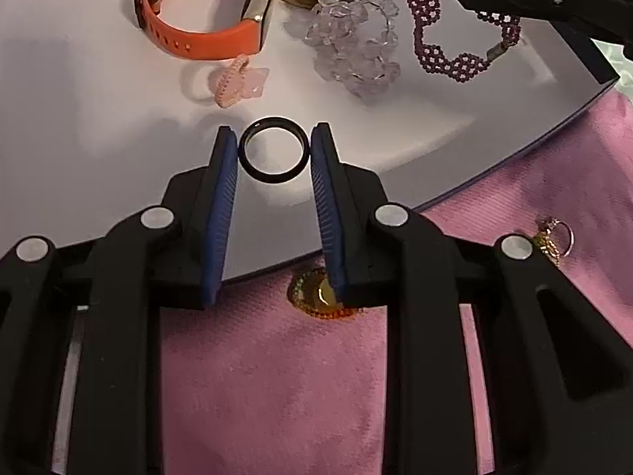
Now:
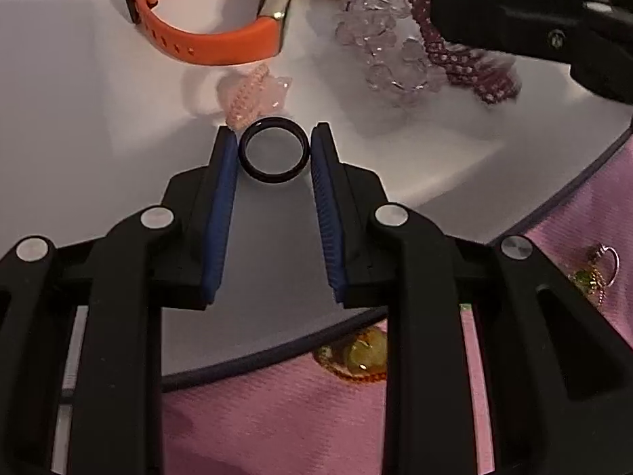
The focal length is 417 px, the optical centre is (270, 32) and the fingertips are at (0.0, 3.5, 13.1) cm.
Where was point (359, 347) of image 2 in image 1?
[325, 287]
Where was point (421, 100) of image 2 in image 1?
[378, 88]
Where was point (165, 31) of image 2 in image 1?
[167, 31]
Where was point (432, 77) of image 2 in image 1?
[388, 70]
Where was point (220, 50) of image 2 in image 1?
[212, 46]
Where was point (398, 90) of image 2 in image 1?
[358, 80]
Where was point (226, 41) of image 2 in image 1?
[216, 38]
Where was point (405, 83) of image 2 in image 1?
[364, 74]
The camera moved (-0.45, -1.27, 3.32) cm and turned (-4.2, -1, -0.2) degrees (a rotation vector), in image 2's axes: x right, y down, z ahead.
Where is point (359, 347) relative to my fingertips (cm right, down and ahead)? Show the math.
In image 1: (325, 287)
Lens distortion: too large to triangulate
Estimated depth ≈ 8.8 cm
Right of the camera ≈ 2.4 cm
Down from the camera ≈ 8.6 cm
Offset = (right, down, depth) − fingertips = (2.4, 8.6, 8.8) − (0.0, 3.5, 13.1) = (2.4, 5.1, -4.3) cm
Would closing now pinch that exact spot? no
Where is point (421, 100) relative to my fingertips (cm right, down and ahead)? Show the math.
In image 1: (378, 88)
Lens distortion: small
With the camera's turn undone = (378, 88) rotated by (4.2, 1, 0.2) degrees = (385, 58)
Shift in y = 58 − 100 = -42 px
Pixels from centre = 58 − 32 = 26 px
Depth = (focal length × move down − pixels from centre × move ahead) / shift = (417 × (-1.27) − 26 × 3.32) / (-42) = (-529.59 − 86.32) / (-42) = -615.91 / (-42) = 14.7 cm
Right of the camera ≈ 5.6 cm
Down from the camera ≈ 2.5 cm
Offset = (right, down, depth) − fingertips = (5.6, 2.5, 14.7) − (0.0, 3.5, 13.1) = (5.6, -1.0, 1.6) cm
Would closing now pinch that exact spot? no
